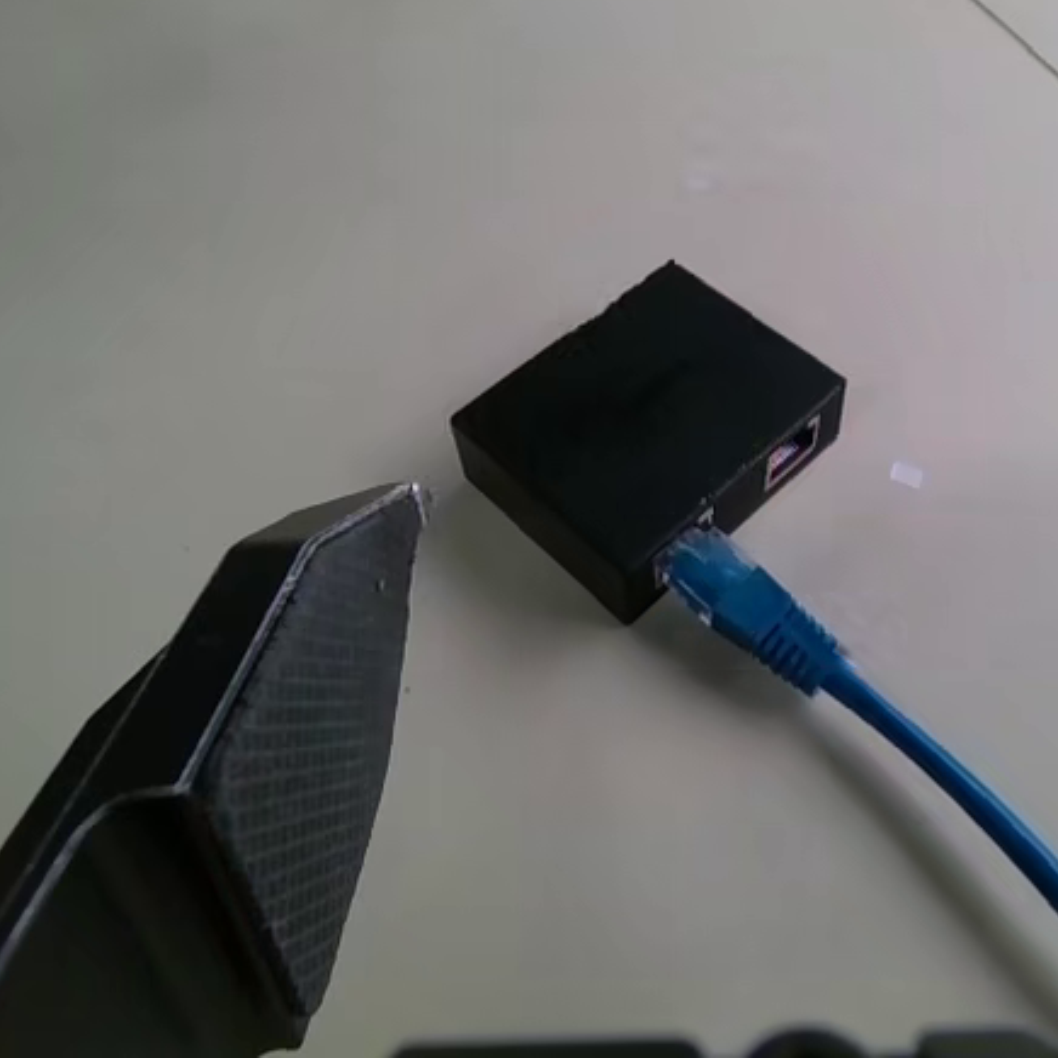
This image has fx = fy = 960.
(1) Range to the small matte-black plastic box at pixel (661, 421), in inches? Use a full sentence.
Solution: The estimated depth of the small matte-black plastic box at pixel (661, 421) from the camera is 6.8 inches.
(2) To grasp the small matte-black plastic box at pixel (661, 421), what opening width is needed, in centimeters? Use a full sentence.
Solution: The span of the small matte-black plastic box at pixel (661, 421) from edge to edge is 6.0 centimeters.
